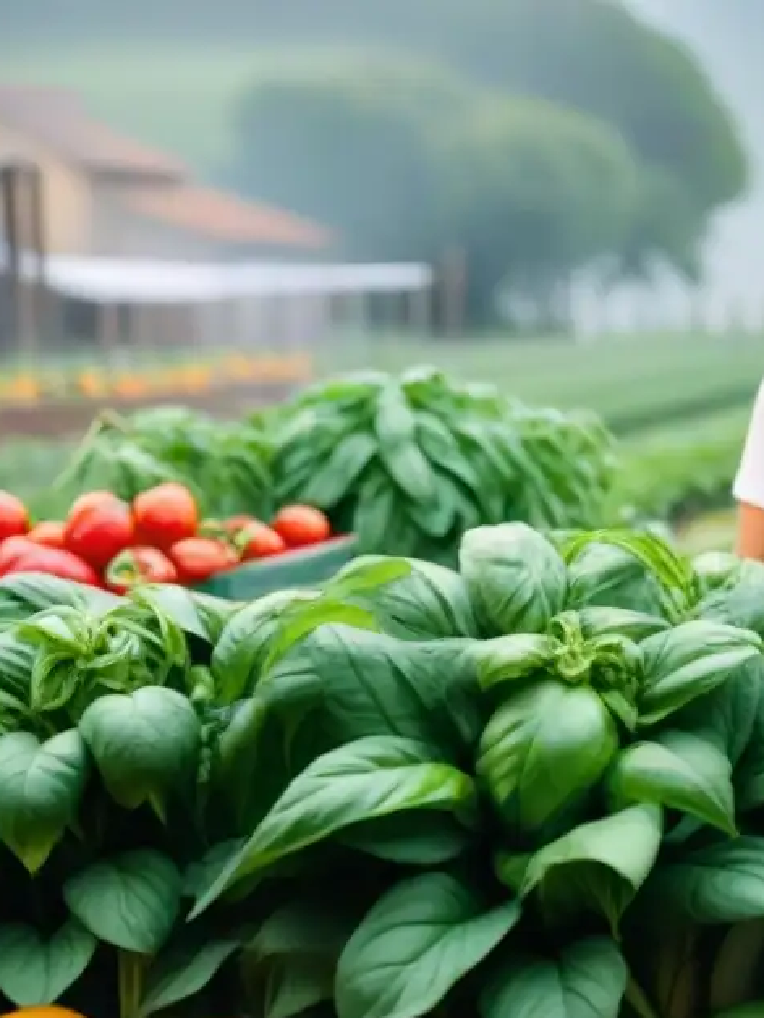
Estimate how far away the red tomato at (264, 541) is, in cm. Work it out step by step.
Endpoints: (239, 553), (286, 542)
Real span ~ 6.2 cm
Apparent span = sqrt((286 - 239)**2 + (553 - 542)**2) = 48 px
Focal length ~ 2020 px
Distance from the camera = focal length * real span / apparent span = 2020 * 6.2 / 48 = 260.9 cm
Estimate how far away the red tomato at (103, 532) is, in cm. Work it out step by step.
Endpoints: (124, 500), (79, 556)
Real span ~ 8.8 cm
Apparent span = sqrt((124 - 79)**2 + (556 - 500)**2) = 72 px
Distance from the camera = focal length * real span / apparent span = 2020 * 8.8 / 72 = 246.9 cm
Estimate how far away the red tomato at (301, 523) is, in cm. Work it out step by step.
Endpoints: (271, 525), (331, 525)
Real span ~ 8.1 cm
Apparent span = 331 - 271 = 60 px
Distance from the camera = focal length * real span / apparent span = 2020 * 8.1 / 60 = 272.7 cm
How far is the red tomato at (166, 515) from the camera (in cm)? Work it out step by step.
Endpoints: (133, 515), (200, 515)
Real span ~ 8.4 cm
Apparent span = 200 - 133 = 67 px
Distance from the camera = focal length * real span / apparent span = 2020 * 8.4 / 67 = 253.3 cm
